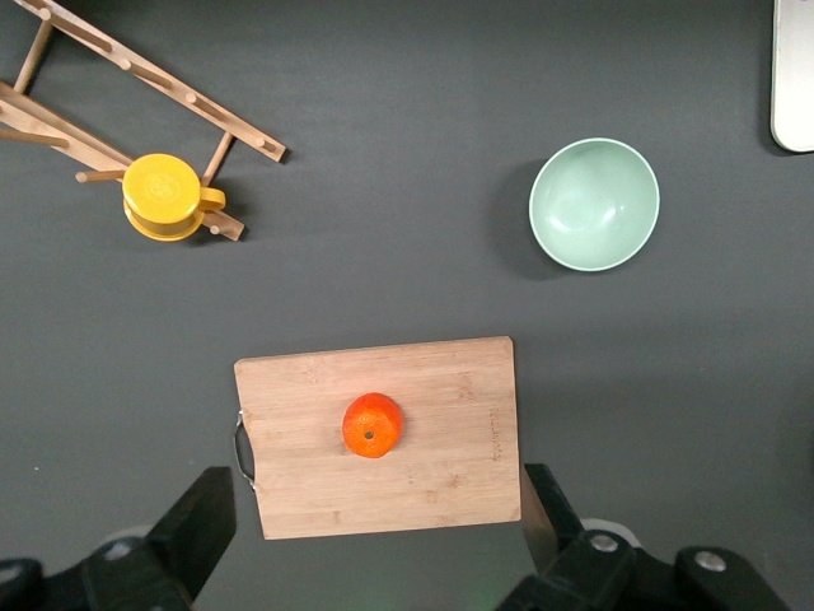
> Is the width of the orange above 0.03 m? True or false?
True.
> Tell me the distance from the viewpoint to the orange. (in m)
0.541
